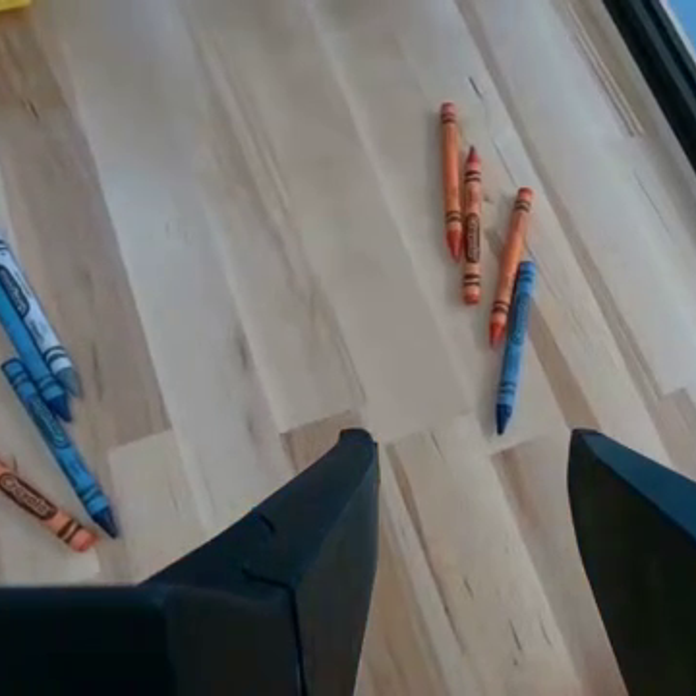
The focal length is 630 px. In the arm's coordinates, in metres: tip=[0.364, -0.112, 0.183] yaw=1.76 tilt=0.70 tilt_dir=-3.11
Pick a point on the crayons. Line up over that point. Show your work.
Crayons: pixel (472, 223)
Spot straight below the gripper: (391, 520)
Offset right in the picture: about 0.038 m
Offset up in the picture: about 0.152 m
Picture right, in the arm's axes = (cos(yaw), sin(yaw)) = (cos(1.76), sin(1.76)) = (-0.188, 0.982)
Picture up, in the arm's axes = (-sin(yaw), cos(yaw)) = (-0.982, -0.188)
Move = offset right * picture right + offset up * picture up = 0.038 * (-0.188, 0.982) + 0.152 * (-0.982, -0.188) = (-0.156, 0.009) m
Target = tip + move = (0.364, -0.112) + (-0.156, 0.009) = (0.208, -0.103) m
Length of the move = sqrt((-0.156)^2 + 0.009^2) = 0.156 m
Already lined up (within 0.02 m)? 0.156 >= 0.02, so no
